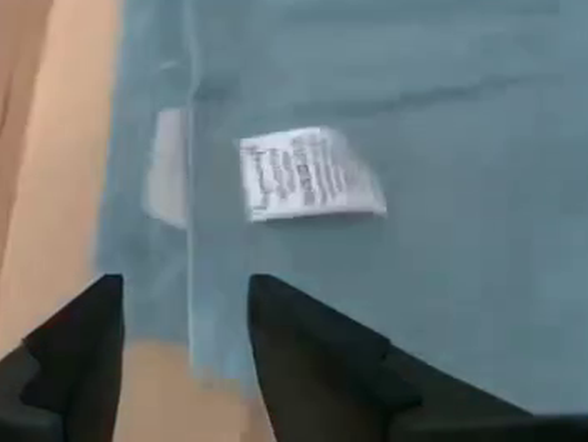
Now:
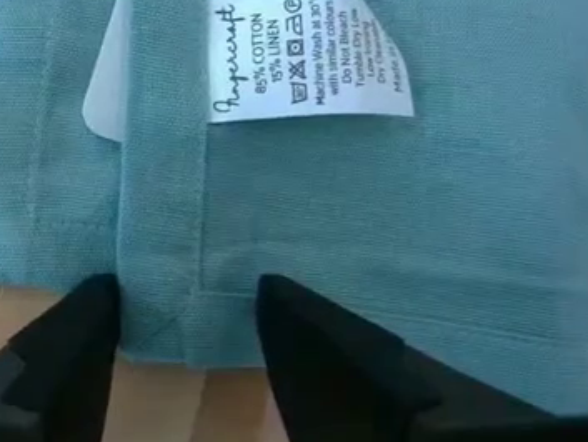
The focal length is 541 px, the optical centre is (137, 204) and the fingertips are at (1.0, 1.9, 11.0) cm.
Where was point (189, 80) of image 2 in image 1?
[231, 191]
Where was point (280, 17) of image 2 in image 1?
[290, 150]
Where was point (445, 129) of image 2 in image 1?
[407, 222]
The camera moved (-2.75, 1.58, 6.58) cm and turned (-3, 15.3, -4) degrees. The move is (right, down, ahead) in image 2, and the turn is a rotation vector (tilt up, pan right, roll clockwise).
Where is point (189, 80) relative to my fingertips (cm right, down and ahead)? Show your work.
Match in image 1: (231, 191)
Lens distortion: small
Corrected for the turn = (231, 191) rotated by (3, -15.3, 4) degrees = (87, 164)
Parallax in x = 87 − 189 = -102 px
Pixels from centre = 87 − 137 = -50 px
Depth = (focal length × move right − pixels from centre × move ahead) ÷ parallax = (541 × (-2.75) − (-50) × 6.58) ÷ (-102) = (-1487.75 − (-329)) ÷ (-102) = -1158.75 ÷ (-102) = 11.4 cm
Right of the camera = (x − centre x) × depth ÷ focal length = (189 − 137) × 11.4 ÷ 541 = 1.1 cm
Down from the camera = (y − centre y) × depth ÷ focal length = (80 − 204) × 11.4 ÷ 541 = -2.6 cm
Offset = (right, down, depth) − fingertips = (1.1, -2.6, 11.4) − (1.0, 1.9, 11.0) = (0.1, -4.5, 0.4) cm
Between the fingers? no
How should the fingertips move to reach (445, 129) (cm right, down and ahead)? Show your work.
Match in image 1: (407, 222)
Lens distortion: small
Corrected for the turn = (407, 222) rotated by (3, -15.3, 4) degrees = (243, 206)
Parallax in x = 243 − 445 = -202 px
Pixels from centre = 243 − 137 = 106 px
Depth = (focal length × move right − pixels from centre × move ahead) ÷ parallax = (541 × (-2.75) − 106 × 6.58) ÷ (-202) = (-1487.75 − 697.48) ÷ (-202) = -2185.23 ÷ (-202) = 10.8 cm
Right of the camera = (x − centre x) × depth ÷ focal length = (445 − 137) × 10.8 ÷ 541 = 6.1 cm
Down from the camera = (y − centre y) × depth ÷ focal length = (129 − 204) × 10.8 ÷ 541 = -1.5 cm
Offset = (right, down, depth) − fingertips = (6.1, -1.5, 10.8) − (1.0, 1.9, 11.0) = (5.1, -3.4, -0.2) cm
Between the fingers? no
